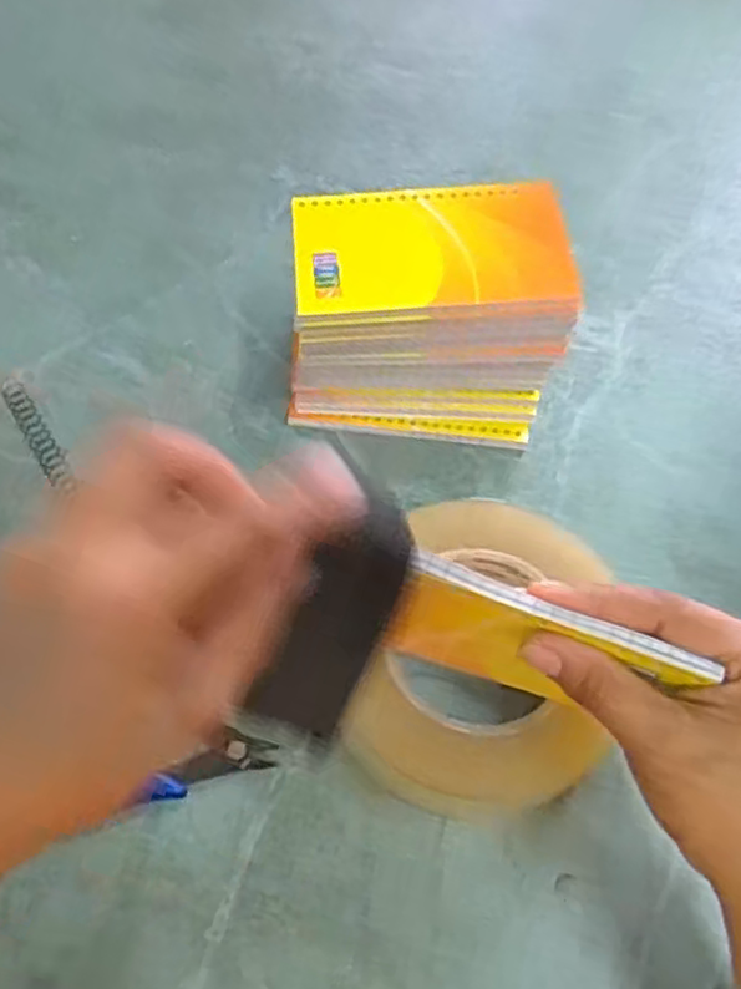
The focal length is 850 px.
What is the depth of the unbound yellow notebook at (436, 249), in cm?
41.4
